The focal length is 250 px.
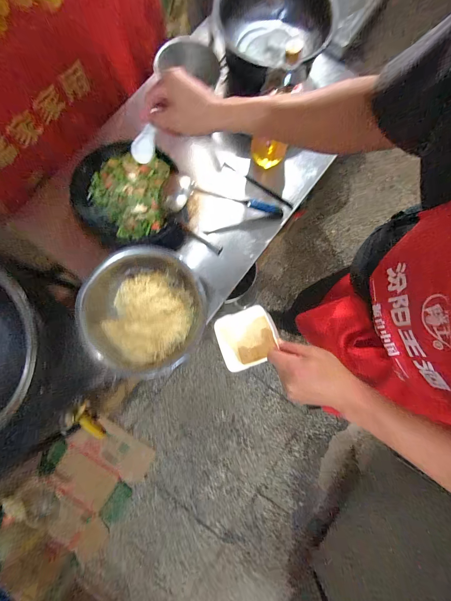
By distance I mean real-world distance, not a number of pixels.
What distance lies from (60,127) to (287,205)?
791 millimetres

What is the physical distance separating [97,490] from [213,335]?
1.027m

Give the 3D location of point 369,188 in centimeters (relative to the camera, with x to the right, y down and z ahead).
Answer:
(97.2, -75.3, 170.0)

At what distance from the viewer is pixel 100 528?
132.0cm

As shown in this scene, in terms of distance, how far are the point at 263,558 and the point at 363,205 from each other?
2.148m

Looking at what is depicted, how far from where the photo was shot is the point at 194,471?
1.404 m

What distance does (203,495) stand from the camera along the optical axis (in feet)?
4.479

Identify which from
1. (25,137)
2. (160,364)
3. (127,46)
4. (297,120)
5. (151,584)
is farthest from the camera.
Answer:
(151,584)

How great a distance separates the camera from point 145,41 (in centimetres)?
97.7

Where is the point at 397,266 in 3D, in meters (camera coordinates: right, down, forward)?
(0.259, -0.051, 0.381)

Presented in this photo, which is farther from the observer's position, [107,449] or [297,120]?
[107,449]

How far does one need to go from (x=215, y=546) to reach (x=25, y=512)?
949 mm

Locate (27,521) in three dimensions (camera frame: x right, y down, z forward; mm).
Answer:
(-920, 1028, 1172)

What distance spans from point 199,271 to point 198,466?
118.7cm

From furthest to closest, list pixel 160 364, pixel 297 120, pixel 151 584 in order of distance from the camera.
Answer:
pixel 151 584, pixel 160 364, pixel 297 120

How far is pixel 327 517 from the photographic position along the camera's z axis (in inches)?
51.15

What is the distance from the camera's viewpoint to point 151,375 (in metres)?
0.609

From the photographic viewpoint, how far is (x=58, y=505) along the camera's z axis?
1.269m

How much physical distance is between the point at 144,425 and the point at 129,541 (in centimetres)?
57.3

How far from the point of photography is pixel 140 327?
2.140 feet

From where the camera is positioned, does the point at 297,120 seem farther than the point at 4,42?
No

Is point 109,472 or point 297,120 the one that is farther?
point 109,472

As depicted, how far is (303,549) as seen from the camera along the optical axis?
4.236 ft
